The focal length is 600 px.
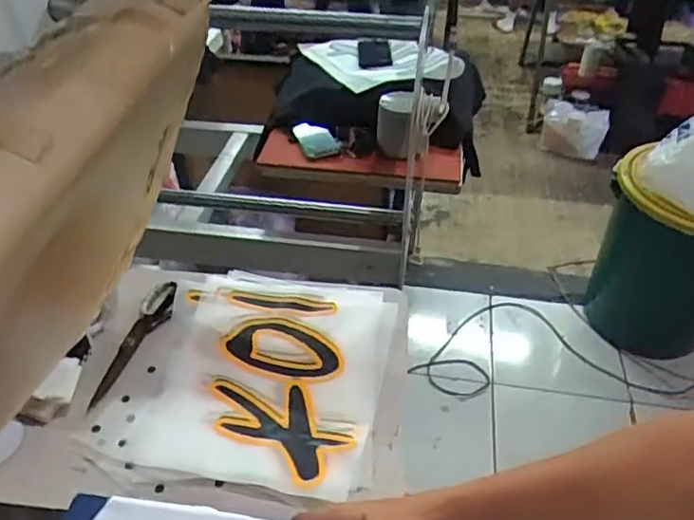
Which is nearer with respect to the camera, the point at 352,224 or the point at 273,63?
the point at 352,224

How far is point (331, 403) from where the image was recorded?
2.501ft

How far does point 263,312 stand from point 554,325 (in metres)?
1.32

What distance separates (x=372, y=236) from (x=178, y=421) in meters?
0.49

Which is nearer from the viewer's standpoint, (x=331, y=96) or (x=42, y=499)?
(x=42, y=499)

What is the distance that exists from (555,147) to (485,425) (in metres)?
1.50

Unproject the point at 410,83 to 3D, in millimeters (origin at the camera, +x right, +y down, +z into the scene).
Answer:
(128, -356, 1198)

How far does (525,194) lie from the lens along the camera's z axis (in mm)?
2476

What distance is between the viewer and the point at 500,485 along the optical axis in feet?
1.59

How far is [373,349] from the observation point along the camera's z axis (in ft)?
2.76

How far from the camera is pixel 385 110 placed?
106.1 cm

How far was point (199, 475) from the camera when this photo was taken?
0.68 meters

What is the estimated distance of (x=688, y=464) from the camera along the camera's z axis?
43.7cm

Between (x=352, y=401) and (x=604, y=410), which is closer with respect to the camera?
(x=352, y=401)

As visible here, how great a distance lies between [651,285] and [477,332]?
1.815 feet

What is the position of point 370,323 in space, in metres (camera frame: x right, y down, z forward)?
(0.035, 0.092, 0.869)

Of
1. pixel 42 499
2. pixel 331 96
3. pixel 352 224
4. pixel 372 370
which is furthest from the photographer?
pixel 331 96

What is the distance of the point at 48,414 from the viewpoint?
72.9 centimetres

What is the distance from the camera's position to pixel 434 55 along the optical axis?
123.7cm

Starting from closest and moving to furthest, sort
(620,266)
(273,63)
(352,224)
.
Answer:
(352,224), (273,63), (620,266)

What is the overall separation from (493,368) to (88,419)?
1262 millimetres

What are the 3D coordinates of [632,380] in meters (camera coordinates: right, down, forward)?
(0.829, 0.351, 1.729)

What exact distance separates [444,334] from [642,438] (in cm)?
137.8
